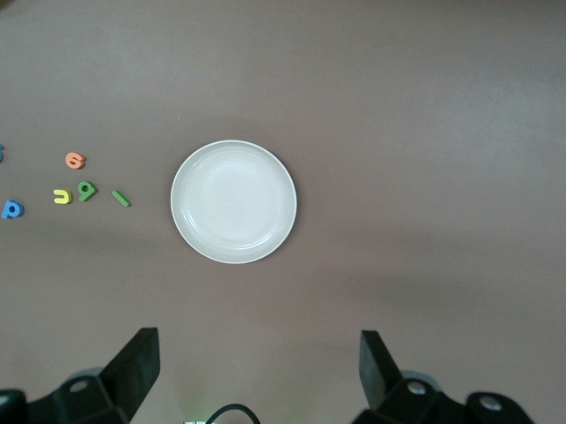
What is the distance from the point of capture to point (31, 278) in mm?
601

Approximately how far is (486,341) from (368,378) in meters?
0.614

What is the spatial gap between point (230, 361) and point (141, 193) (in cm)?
34.4

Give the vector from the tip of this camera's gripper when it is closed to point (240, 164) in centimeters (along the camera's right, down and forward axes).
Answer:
(-6.0, -13.8, 38.4)

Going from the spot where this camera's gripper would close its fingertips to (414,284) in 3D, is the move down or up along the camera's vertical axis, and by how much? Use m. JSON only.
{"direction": "down", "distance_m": 0.065}

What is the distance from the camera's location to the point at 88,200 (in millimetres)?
568

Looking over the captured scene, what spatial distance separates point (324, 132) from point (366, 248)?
20.8 centimetres

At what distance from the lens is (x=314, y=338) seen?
621 mm

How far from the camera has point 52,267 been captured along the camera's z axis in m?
0.596

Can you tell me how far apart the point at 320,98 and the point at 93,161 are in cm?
37.9

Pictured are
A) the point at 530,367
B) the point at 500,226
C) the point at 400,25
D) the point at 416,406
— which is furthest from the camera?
the point at 530,367

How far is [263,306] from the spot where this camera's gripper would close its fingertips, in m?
0.458

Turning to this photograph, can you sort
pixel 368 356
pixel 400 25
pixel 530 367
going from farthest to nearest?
pixel 530 367 > pixel 400 25 > pixel 368 356

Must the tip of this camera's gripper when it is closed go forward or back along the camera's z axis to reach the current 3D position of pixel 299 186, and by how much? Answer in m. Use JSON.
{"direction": "forward", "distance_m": 0.395}

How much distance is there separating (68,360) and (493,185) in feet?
2.685

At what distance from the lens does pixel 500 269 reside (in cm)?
58.7

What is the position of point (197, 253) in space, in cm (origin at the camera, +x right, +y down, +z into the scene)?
(-15.0, 7.0, 58.8)

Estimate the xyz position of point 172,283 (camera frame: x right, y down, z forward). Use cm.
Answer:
(-19.7, 12.3, 60.0)

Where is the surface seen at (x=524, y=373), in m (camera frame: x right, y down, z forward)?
(0.446, 0.298, 0.631)

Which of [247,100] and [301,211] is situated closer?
[247,100]

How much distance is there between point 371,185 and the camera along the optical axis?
557 millimetres

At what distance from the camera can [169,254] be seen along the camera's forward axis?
588 millimetres

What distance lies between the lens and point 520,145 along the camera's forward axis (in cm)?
54.0

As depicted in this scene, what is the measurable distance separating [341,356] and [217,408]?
0.264 meters

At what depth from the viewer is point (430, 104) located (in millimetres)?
527

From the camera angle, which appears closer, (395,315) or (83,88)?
(83,88)

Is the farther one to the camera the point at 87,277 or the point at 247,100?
the point at 87,277
